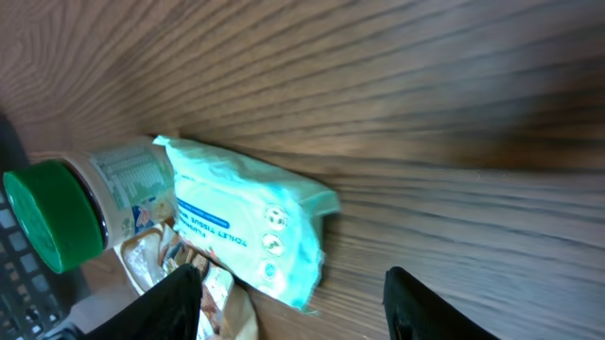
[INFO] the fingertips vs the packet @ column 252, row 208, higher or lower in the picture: lower
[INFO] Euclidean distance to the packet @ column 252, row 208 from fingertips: 6.6 centimetres
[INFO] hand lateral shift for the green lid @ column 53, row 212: 12.8 centimetres left
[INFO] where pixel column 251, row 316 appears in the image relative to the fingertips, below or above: below
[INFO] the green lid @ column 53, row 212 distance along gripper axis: 6.2 centimetres
